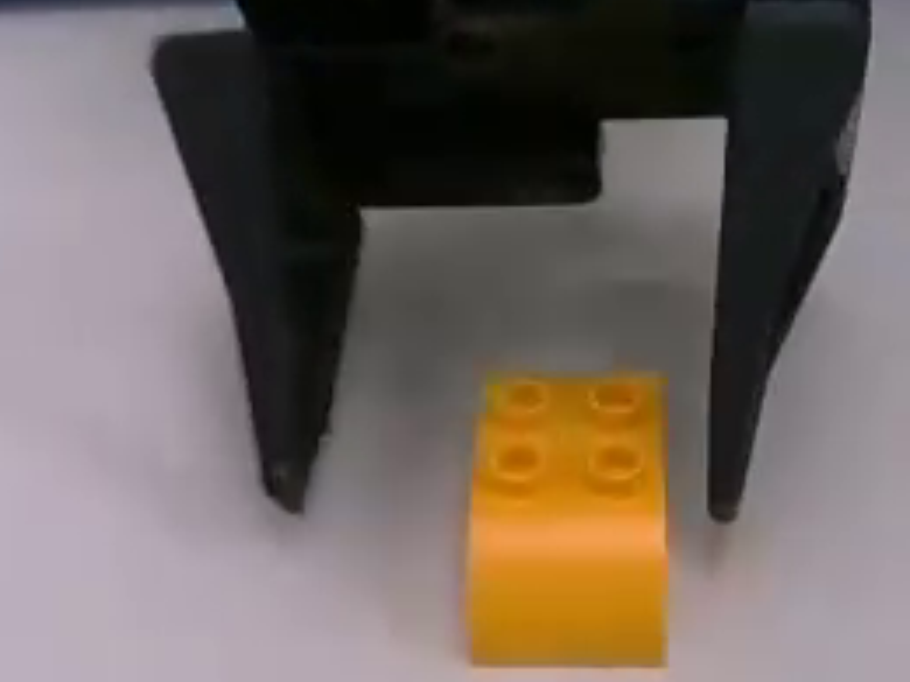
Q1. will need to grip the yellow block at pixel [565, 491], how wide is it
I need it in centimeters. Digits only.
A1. 3.0

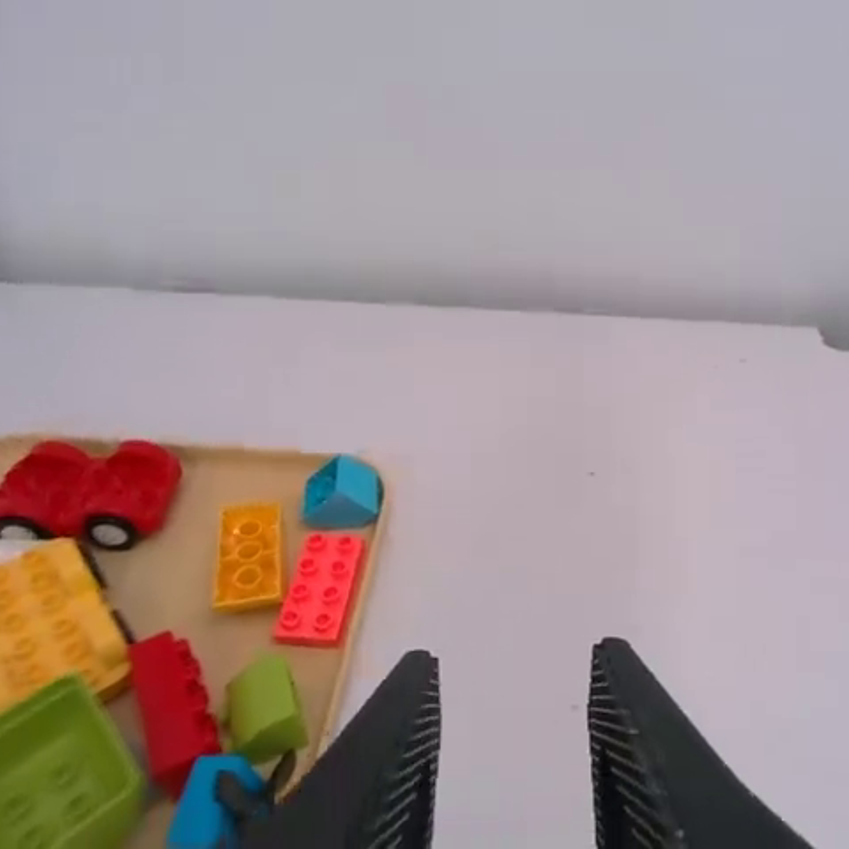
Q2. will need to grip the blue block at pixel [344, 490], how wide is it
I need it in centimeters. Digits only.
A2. 4.3

